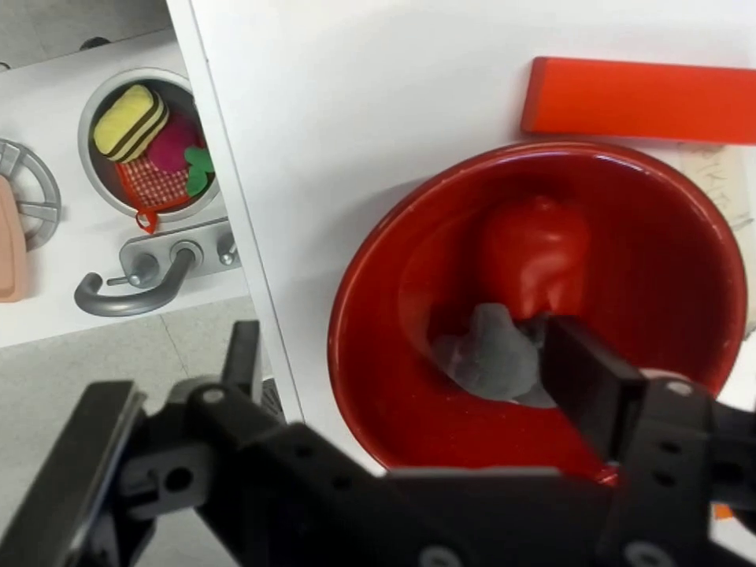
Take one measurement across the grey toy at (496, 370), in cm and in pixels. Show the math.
True size ≈ 3.4 cm
Edge pixels: (473, 394), (531, 338)
Apparent size = √((531 − 473)² + (394 − 338)²) = 81 px
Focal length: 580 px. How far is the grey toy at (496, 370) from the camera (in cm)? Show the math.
Distance from the camera = focal length × true size ÷ apparent size = 580 × 3.4 ÷ 81 = 24.3 cm
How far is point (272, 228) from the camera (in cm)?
26.1
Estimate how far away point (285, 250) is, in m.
0.265
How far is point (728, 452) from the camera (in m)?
0.111
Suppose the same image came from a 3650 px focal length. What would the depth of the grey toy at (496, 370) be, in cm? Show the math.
Distance from the camera = focal length × true size ÷ apparent size = 3650 × 3.4 ÷ 81 = 153.2 cm
